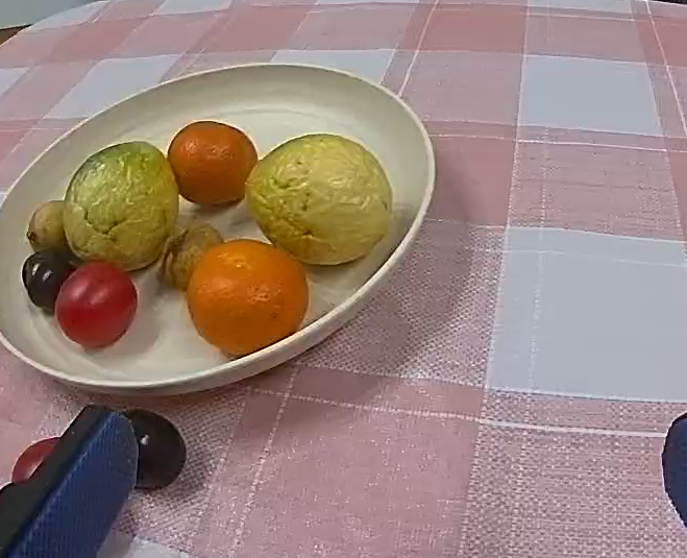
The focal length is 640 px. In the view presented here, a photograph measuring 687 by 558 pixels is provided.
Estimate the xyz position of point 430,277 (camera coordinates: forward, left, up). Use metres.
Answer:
(0.234, -0.032, 0.000)

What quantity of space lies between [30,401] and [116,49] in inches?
11.98

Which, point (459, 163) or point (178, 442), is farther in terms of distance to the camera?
point (459, 163)

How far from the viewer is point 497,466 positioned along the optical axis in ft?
0.58

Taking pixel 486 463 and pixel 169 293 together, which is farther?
pixel 169 293

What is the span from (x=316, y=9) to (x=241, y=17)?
2.25 inches

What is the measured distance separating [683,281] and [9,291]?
26.5 cm

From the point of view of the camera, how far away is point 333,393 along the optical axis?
0.20 metres

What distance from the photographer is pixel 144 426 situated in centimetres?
18.1

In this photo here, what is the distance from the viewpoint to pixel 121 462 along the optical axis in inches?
4.33

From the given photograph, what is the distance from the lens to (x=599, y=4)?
14.83 inches

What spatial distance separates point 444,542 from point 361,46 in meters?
0.30

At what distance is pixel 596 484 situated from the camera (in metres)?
0.17

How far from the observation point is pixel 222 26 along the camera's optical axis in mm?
424

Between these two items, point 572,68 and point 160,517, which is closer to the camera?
point 160,517

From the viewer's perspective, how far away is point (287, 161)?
0.21 m

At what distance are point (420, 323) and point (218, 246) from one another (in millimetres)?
74

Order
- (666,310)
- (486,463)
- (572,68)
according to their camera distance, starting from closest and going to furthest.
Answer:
(486,463), (666,310), (572,68)

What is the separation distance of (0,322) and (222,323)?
0.09 meters

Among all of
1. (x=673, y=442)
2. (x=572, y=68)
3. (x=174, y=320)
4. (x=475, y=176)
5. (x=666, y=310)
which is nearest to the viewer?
(x=673, y=442)

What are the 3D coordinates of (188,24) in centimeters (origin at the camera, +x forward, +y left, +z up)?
(43.9, 11.8, 18.6)

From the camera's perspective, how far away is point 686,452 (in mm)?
98

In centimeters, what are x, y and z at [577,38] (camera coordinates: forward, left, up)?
(34.7, -13.9, 14.4)
